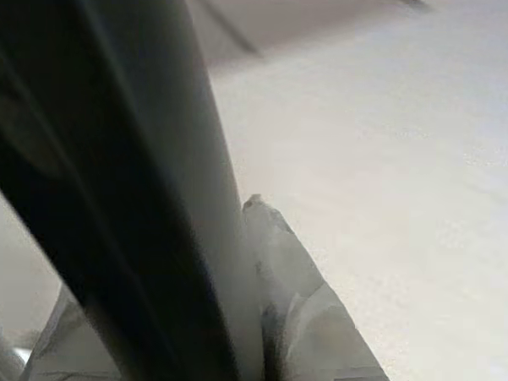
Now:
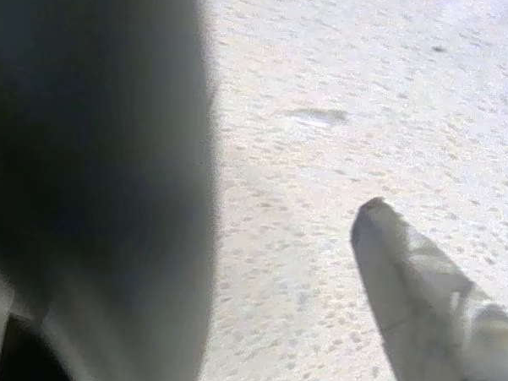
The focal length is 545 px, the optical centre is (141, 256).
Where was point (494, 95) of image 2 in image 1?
out of view
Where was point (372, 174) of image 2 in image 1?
out of view
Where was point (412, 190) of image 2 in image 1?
out of view
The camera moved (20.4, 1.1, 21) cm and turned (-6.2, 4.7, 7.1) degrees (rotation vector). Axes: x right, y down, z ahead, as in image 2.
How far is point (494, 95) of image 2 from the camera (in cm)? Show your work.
Match in image 1: out of view, so can't triangulate
Depth ≈ 28.3 cm
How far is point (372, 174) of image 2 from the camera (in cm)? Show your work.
Match in image 1: out of view, so can't triangulate
Depth ≈ 26.2 cm
